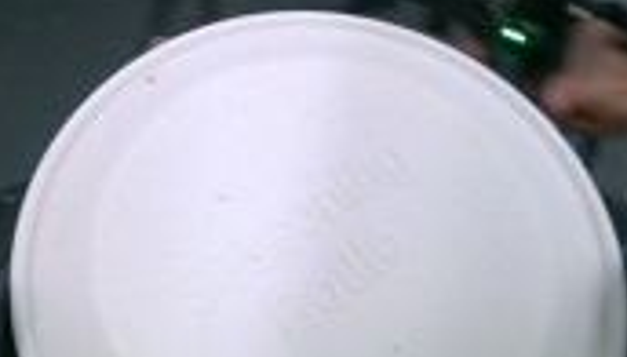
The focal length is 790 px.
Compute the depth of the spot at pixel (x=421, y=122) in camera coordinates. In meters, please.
0.093 m
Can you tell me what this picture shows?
A round white lid with raised lettering fills most of the view, with a dark, blurry background behind it.
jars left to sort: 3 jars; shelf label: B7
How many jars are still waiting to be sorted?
There are 3 jars left to sort.
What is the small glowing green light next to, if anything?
The green light is on something dark, next to what looks like part of a hand.
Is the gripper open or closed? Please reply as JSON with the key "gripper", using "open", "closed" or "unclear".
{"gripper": "unclear"}
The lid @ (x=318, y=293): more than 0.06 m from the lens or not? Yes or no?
yes
